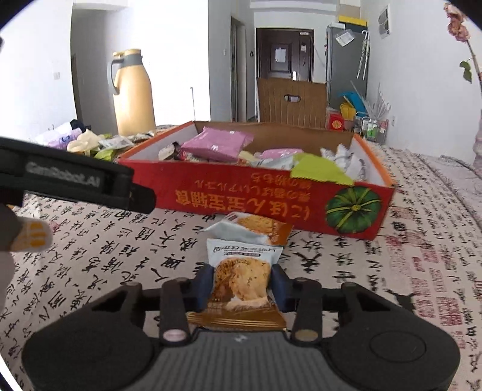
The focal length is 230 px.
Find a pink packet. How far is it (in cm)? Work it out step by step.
Position in the image: (270, 152)
Opposite edges: (260, 154), (300, 152)
Size in the image = √((300 − 260)² + (154 − 152)²) = 40 px
True size ≈ 6.4 cm
Depth = focal length × true size / size in the image = 230 × 6.4 / 40 = 36.8 cm
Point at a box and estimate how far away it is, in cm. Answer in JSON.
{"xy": [186, 186], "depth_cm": 24.5}
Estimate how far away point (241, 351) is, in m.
0.050
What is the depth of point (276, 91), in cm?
106.0
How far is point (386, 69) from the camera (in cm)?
145.6
